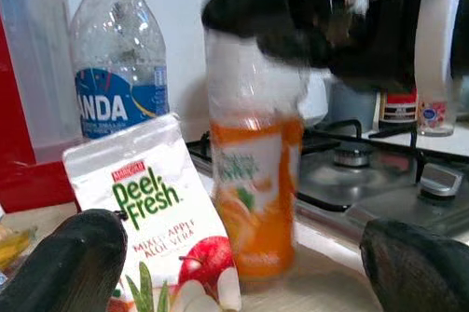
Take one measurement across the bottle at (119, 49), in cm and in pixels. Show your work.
True size ≈ 5.9 cm
Opposite edges: (71, 56), (164, 44)
Apparent size = √((164 - 71)² + (56 - 44)²) = 94 px
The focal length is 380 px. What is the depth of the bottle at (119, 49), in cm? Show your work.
Distance from the camera = focal length · true size / apparent size = 380 · 5.9 / 94 = 23.9 cm
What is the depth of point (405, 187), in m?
0.356
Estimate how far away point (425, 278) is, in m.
0.071
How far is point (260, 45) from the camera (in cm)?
18.1
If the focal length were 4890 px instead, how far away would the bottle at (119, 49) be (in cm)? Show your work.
Distance from the camera = focal length · true size / apparent size = 4890 · 5.9 / 94 = 306.9 cm
